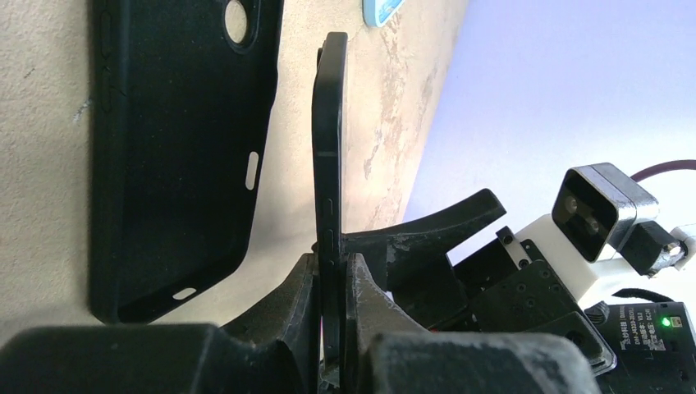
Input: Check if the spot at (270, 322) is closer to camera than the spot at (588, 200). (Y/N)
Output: Y
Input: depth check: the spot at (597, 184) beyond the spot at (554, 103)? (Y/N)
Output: N
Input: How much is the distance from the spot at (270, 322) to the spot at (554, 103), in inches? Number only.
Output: 29.7
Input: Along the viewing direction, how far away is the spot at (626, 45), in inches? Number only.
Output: 25.3
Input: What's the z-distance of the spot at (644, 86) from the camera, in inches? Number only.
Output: 24.8
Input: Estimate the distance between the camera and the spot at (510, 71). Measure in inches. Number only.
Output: 27.6
